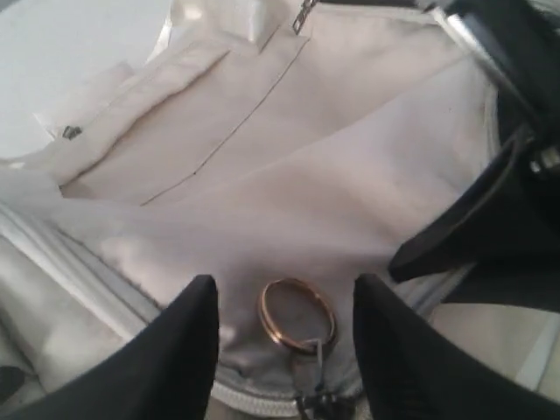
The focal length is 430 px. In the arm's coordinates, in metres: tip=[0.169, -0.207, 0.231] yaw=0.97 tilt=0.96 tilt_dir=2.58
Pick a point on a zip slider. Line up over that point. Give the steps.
Zip slider: pixel (296, 28)
Where the gripper would land: (295, 396)
Error right in the image ~ 0.006 m
Error up in the image ~ 0.315 m
Image right, in the arm's axes = (cos(yaw), sin(yaw)) = (cos(0.97), sin(0.97)) = (0.565, 0.825)
Image up, in the arm's axes = (-sin(yaw), cos(yaw)) = (-0.825, 0.565)
Move = error right * image right + error up * image up = 0.006 * (0.565, 0.825) + 0.315 * (-0.825, 0.565) = (-0.256, 0.183) m
Goal = tip + move = (0.169, -0.207) + (-0.256, 0.183) = (-0.087, -0.024) m
Distance to move = sqrt((-0.256)**2 + 0.183**2) = 0.315 m
Lined up before the move (within 0.02 m)? 0.315 >= 0.02, so no
